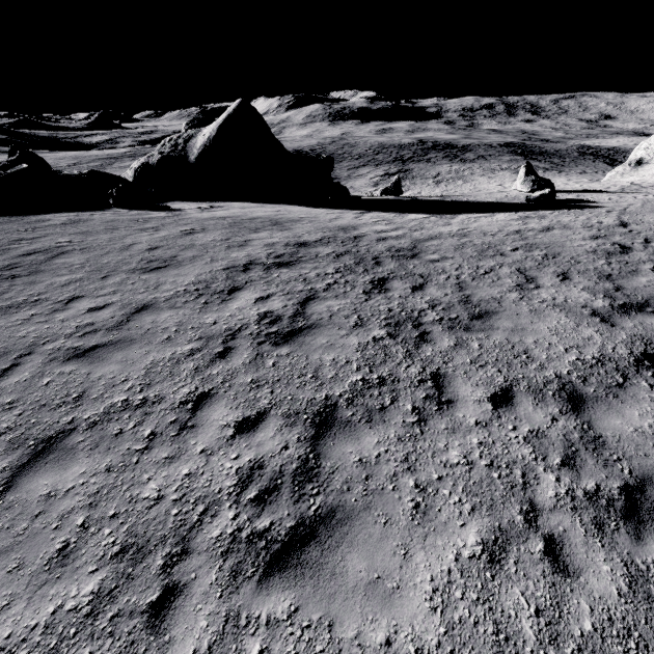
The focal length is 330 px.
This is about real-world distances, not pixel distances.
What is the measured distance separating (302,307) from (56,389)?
16.6ft

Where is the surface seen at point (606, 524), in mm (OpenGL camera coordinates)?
(3220, -2277, -3842)

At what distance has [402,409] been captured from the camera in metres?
5.37

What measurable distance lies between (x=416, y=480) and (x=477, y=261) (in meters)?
8.08

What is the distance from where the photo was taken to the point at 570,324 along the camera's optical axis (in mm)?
7251

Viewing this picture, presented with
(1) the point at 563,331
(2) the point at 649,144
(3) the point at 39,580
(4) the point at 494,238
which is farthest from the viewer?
(2) the point at 649,144

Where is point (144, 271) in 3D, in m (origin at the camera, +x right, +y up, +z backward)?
(-5.58, 1.70, -10.14)

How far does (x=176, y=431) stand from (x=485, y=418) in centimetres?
477

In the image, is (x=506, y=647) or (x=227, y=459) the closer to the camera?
(x=506, y=647)

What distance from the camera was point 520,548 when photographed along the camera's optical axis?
12.0ft

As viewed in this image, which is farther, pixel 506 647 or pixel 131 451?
pixel 131 451

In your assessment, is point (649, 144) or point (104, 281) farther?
point (649, 144)

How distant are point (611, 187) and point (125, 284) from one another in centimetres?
3101

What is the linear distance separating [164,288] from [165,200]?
649 inches

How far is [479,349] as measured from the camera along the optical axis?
6613 mm

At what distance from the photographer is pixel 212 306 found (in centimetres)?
829

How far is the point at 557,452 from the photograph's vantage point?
4.65m

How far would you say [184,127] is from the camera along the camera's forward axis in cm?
3978

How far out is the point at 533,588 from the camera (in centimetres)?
336

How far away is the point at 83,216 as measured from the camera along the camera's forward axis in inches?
619

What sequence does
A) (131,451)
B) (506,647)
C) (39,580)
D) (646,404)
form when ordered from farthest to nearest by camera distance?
(646,404) → (131,451) → (39,580) → (506,647)

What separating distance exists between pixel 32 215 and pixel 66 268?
9.75 metres

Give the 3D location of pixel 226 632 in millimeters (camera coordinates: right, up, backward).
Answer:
(-942, -2874, -3129)
